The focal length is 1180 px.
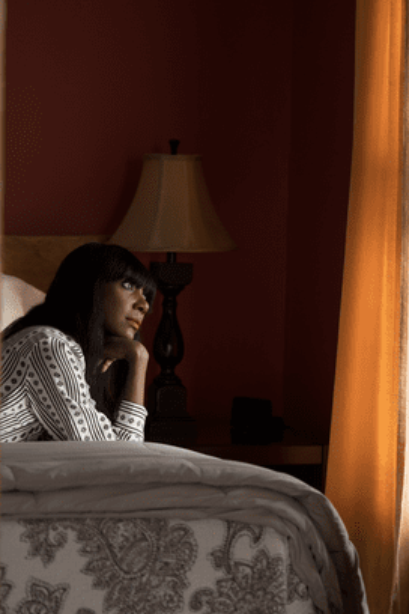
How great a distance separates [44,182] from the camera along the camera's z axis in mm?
4349

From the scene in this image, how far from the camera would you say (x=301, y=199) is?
454 centimetres

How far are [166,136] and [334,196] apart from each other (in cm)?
71

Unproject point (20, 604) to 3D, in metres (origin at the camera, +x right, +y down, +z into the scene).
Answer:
(-0.35, 0.57, 2.27)

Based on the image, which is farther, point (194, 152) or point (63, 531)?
point (194, 152)

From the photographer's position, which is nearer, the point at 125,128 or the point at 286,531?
the point at 286,531

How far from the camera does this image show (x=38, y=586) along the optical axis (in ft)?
7.49

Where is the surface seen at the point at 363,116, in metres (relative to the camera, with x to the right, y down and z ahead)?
(0.48, -0.58, 3.61)

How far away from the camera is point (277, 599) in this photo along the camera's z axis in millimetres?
2374

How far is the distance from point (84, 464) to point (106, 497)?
0.08 meters

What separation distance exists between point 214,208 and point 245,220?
0.27 metres

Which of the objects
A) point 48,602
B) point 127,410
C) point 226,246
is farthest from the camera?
point 226,246

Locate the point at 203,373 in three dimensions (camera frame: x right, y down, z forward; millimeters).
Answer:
(-3, 260, 4593)

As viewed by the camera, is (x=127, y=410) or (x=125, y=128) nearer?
(x=127, y=410)

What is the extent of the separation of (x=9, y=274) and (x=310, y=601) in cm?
207

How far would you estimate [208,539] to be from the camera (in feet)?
7.82

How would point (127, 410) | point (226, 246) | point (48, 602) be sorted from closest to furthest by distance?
point (48, 602)
point (127, 410)
point (226, 246)

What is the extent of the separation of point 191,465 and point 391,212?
1.36 m

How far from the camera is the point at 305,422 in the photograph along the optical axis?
447cm

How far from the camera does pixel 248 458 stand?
3.94 m

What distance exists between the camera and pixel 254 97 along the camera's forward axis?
15.1ft

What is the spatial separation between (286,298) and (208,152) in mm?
652

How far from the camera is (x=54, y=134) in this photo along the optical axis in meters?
4.36
